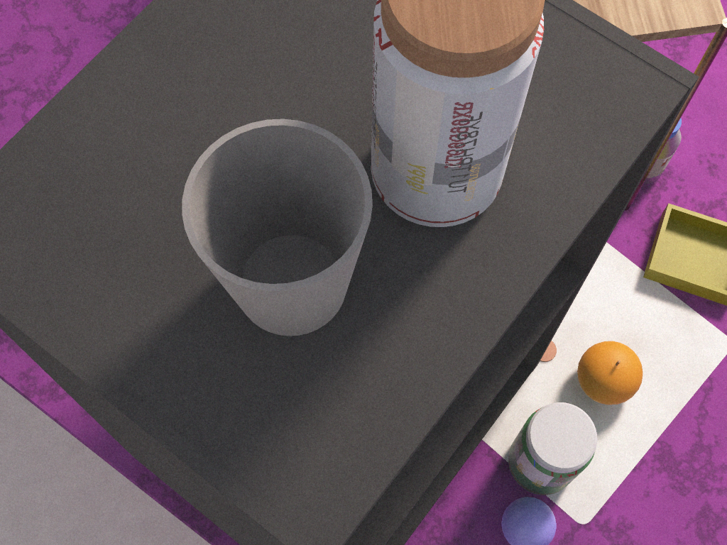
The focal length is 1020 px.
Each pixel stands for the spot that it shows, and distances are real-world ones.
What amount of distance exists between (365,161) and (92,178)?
13.8 centimetres

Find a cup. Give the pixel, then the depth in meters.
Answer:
(280, 221), 0.485 meters

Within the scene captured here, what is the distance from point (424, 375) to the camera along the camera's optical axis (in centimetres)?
47.6

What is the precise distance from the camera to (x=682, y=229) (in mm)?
1081

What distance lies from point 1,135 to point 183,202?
798mm

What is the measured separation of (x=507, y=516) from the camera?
0.937 meters

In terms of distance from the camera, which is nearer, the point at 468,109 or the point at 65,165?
the point at 468,109

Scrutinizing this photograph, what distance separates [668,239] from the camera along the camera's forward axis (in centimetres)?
107.6

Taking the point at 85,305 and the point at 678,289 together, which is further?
the point at 678,289

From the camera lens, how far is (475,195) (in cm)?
47.3

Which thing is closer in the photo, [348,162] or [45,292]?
[348,162]

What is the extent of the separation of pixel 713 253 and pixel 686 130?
15.0cm

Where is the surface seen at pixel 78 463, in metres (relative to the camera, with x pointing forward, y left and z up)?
(1.926, 0.538, -0.361)

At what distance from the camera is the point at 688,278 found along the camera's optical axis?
3.403 ft

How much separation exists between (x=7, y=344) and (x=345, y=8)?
63.7 cm

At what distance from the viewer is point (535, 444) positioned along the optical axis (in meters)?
0.881

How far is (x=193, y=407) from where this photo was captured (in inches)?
18.50

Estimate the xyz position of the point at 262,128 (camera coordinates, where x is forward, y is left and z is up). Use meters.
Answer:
(0.422, 0.042, 0.060)
